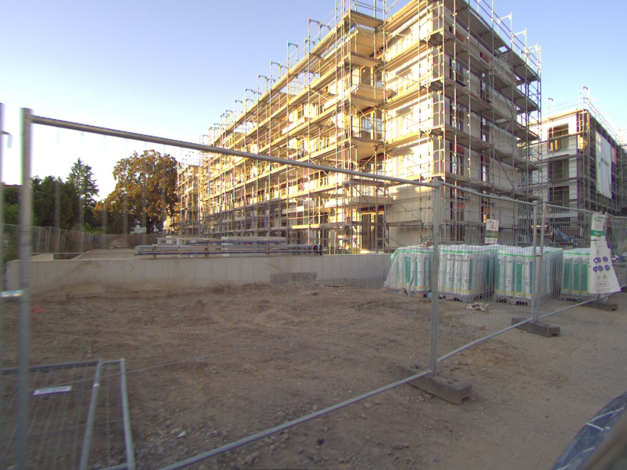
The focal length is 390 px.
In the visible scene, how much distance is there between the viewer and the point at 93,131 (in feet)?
5.82

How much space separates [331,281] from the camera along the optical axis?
11.5 metres

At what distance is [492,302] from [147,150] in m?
69.5

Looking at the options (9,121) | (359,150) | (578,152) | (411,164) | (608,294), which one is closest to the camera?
(9,121)

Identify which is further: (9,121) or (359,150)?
(359,150)

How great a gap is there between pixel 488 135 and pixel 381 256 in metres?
15.6

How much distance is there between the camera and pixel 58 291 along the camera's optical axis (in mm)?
8119

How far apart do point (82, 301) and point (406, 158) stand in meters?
16.6

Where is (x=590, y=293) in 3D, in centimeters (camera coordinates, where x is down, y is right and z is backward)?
(126, 621, -923)

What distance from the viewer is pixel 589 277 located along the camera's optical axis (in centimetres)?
927

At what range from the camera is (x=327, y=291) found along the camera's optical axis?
9.86 m

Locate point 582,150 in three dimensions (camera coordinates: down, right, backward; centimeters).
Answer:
(-741, 2452, -3737)

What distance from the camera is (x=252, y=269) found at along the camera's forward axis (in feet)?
33.8

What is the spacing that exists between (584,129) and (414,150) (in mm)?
26527

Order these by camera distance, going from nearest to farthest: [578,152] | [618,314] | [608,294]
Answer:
[618,314] → [608,294] → [578,152]

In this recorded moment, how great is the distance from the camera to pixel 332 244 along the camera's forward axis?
1054 inches

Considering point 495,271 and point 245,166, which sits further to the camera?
point 245,166

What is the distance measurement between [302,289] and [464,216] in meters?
13.6

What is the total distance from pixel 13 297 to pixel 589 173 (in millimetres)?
43302

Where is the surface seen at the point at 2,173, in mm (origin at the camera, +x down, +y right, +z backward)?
(-248, -1300, -1537)

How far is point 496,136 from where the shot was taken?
24367 mm

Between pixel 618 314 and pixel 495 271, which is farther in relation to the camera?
pixel 495 271

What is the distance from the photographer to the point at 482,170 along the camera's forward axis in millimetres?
22754
